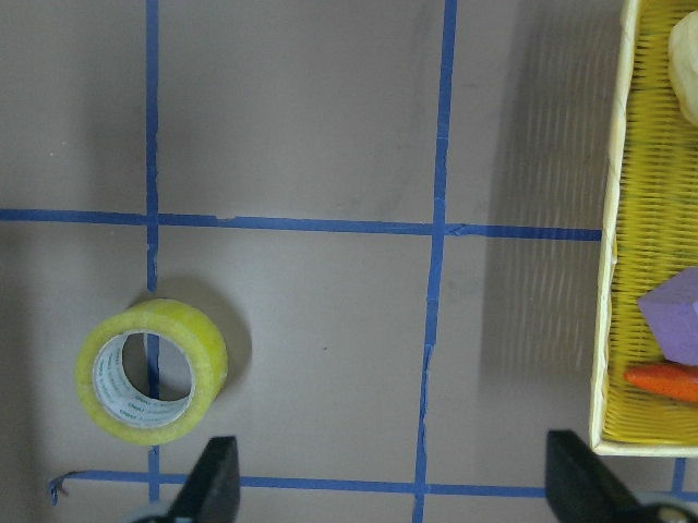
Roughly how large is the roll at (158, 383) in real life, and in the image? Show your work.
Physical size ≈ 10.7 cm
Opposite edges: (122, 313), (184, 432)
Size in pixels = √((184 − 122)² + (432 − 313)²) = 134 px
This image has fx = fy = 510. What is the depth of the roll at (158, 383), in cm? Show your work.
Distance = focal length × physical size / size in pixels = 510 × 10.7 / 134 = 40.7 cm
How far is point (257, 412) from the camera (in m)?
0.454
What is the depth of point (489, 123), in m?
0.419
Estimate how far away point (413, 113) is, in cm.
41.8
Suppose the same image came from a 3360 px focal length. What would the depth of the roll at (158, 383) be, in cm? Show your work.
Distance = focal length × physical size / size in pixels = 3360 × 10.7 / 134 = 268.3 cm
